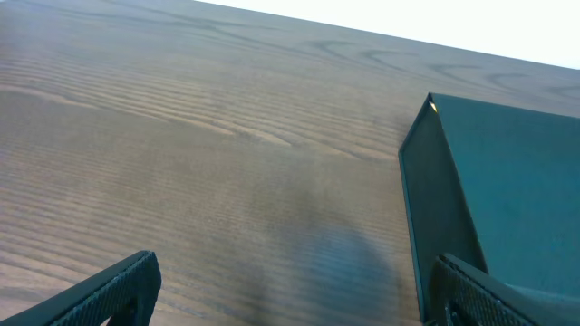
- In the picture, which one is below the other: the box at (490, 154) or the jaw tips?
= The jaw tips.
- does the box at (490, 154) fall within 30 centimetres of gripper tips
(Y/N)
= Y.
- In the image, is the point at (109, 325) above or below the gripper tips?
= Below.
